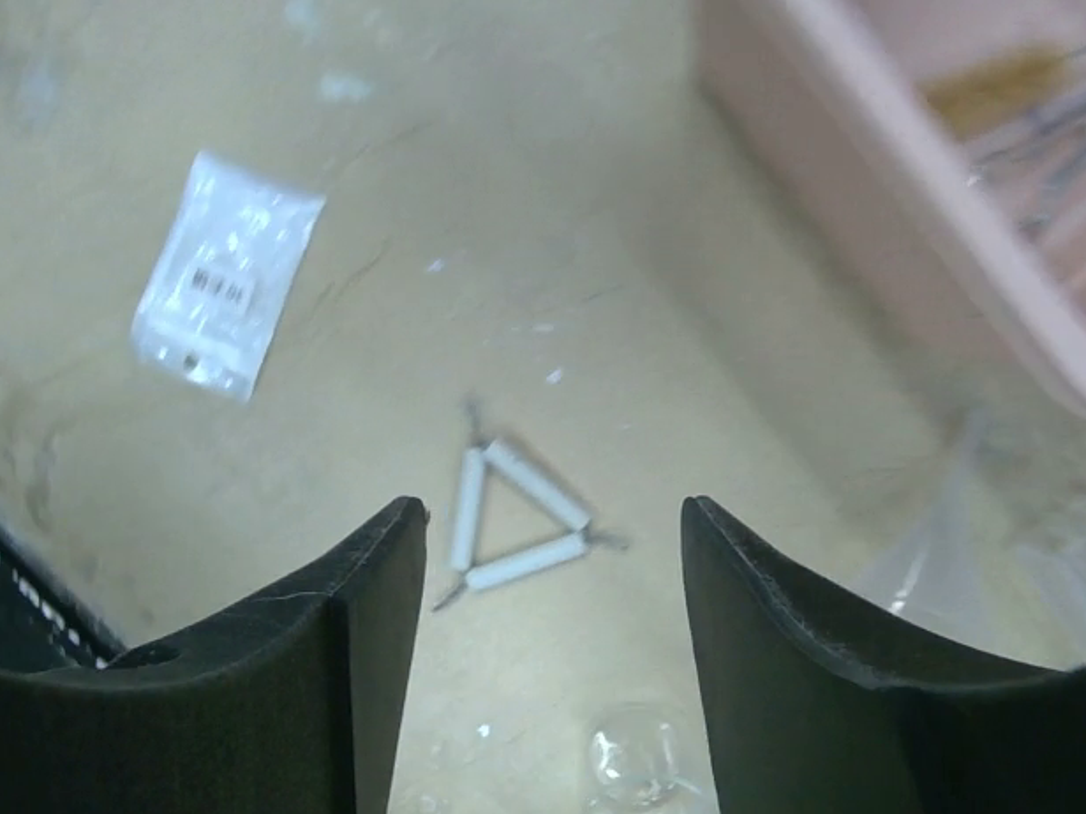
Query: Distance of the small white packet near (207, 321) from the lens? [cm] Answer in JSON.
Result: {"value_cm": 33.6}
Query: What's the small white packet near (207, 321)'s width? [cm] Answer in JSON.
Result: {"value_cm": 5.7}
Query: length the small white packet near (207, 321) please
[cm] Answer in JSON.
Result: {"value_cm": 9.4}
